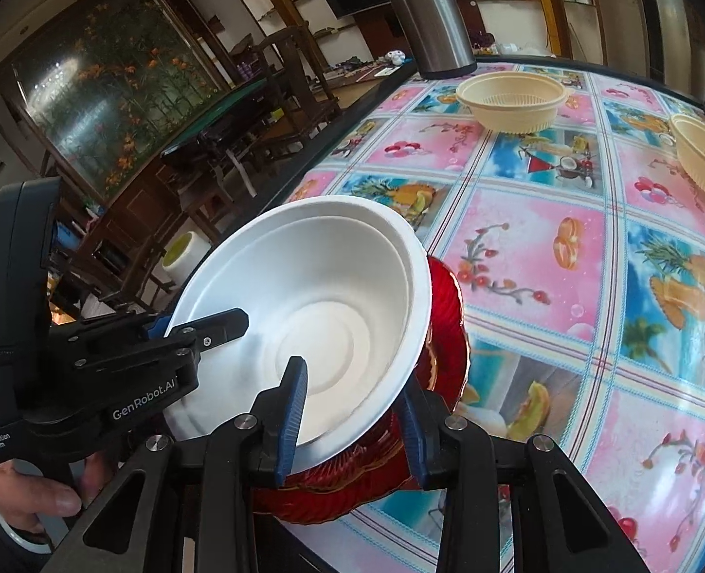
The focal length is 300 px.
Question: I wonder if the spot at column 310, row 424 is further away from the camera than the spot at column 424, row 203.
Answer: No

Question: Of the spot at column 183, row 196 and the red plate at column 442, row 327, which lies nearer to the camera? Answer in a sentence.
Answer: The nearer to the camera, of the spot at column 183, row 196 and the red plate at column 442, row 327, is the red plate at column 442, row 327.

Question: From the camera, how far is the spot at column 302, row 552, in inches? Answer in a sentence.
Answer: The camera's distance to the spot at column 302, row 552 comes out to 5.2 inches.

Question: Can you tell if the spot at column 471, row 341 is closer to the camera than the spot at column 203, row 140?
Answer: Yes

